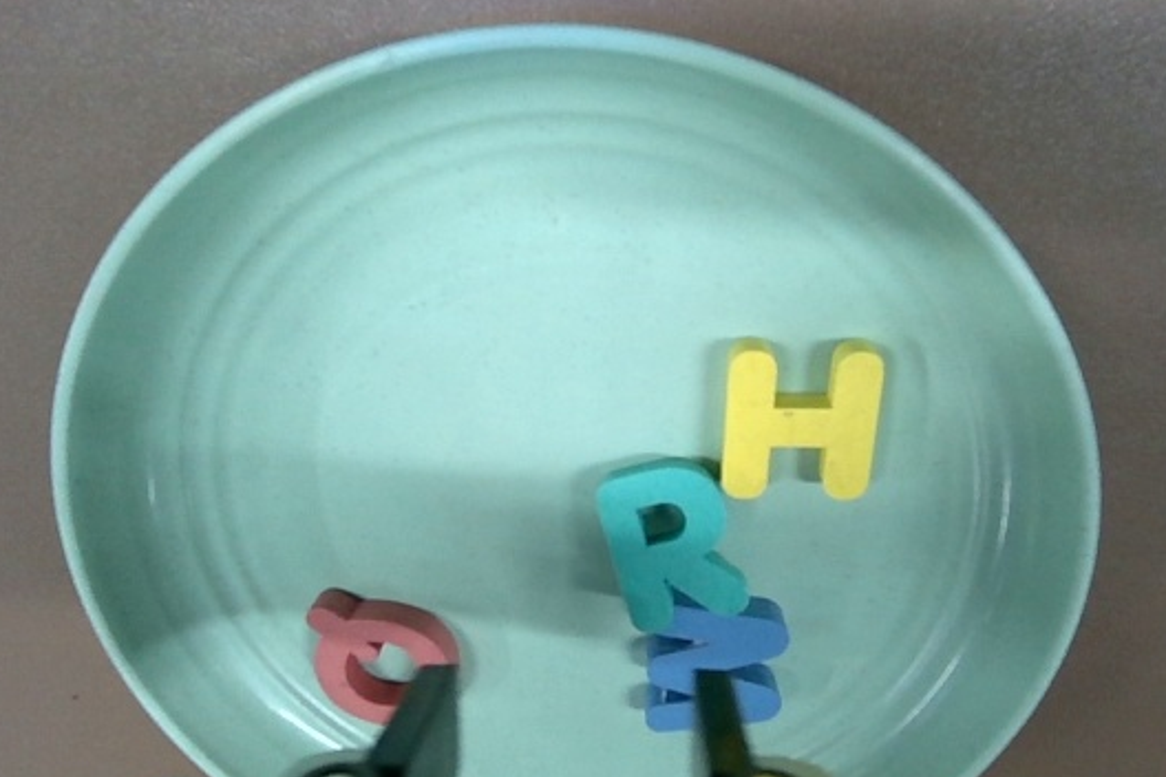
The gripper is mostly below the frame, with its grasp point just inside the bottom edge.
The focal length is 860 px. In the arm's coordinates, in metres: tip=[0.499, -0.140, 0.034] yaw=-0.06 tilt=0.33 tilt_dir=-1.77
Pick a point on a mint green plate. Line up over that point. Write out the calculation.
Mint green plate: at (451, 281)
Where the gripper would land: (589, 620)
Error right in the image ~ -0.023 m
Error up in the image ~ 0.082 m
Image right, in the arm's axes = (cos(yaw), sin(yaw)) = (cos(-0.06), sin(-0.06)) = (0.998, -0.060)
Image up, in the arm's axes = (-sin(yaw), cos(yaw)) = (0.060, 0.998)
Move = error right * image right + error up * image up = -0.023 * (0.998, -0.060) + 0.082 * (0.060, 0.998) = (-0.018, 0.083) m
New position = tip + move = (0.499, -0.140) + (-0.018, 0.083) = (0.481, -0.057) m
Distance to move = sqrt((-0.018)**2 + 0.083**2) = 0.085 m
Lined up before the move (within 0.02 m)? 0.085 >= 0.02, so no
